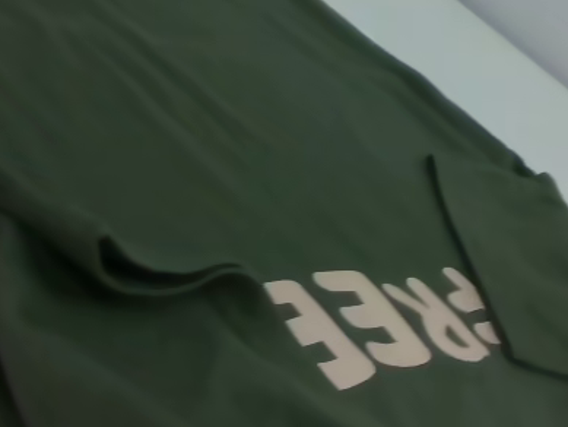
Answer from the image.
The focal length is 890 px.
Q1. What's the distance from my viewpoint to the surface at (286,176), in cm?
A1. 42.4

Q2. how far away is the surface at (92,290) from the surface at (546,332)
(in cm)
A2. 24.0

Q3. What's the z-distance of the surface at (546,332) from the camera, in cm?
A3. 42.2

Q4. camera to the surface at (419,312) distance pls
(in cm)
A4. 38.4

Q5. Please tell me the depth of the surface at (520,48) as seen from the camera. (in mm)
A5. 968

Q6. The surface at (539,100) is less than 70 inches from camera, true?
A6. Yes

